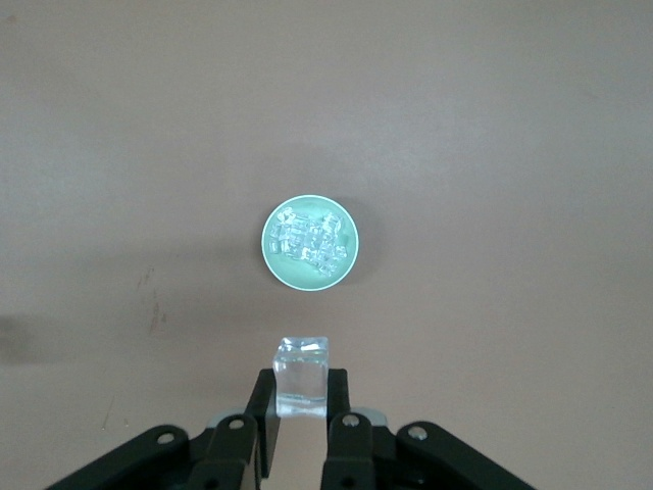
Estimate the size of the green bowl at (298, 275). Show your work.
Actual size: about 13.6 cm
Edge pixels: (261, 242), (358, 242)
Apparent size = 358 - 261 = 97 px
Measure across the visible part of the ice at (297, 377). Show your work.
Actual size: about 2.0 cm
Edge pixels: (275, 377), (327, 377)
Apparent size = 327 - 275 = 52 px
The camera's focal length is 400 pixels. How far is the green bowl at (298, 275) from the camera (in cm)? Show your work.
Distance = focal length * actual size / apparent size = 400 * 13.6 / 97 = 56.1 cm
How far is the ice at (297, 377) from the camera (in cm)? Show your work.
Distance = focal length * actual size / apparent size = 400 * 2.0 / 52 = 15.4 cm
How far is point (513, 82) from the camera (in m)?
0.567
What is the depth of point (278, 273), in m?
0.566
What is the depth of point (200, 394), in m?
0.634
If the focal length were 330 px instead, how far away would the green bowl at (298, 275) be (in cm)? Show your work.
Distance = focal length * actual size / apparent size = 330 * 13.6 / 97 = 46.3 cm
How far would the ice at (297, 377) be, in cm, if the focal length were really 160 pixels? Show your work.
Distance = focal length * actual size / apparent size = 160 * 2.0 / 52 = 6.2 cm
